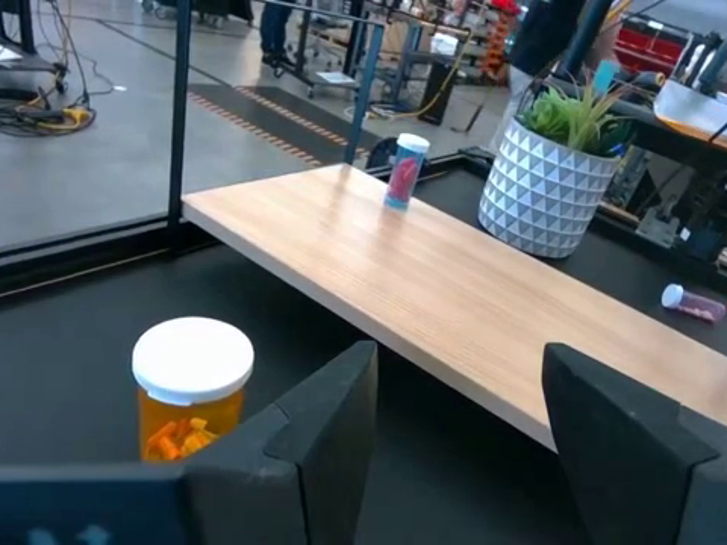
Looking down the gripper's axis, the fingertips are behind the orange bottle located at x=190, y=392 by 5.6 centimetres.
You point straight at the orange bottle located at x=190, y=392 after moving 9.4 centimetres to the left and 4.5 centimetres down.
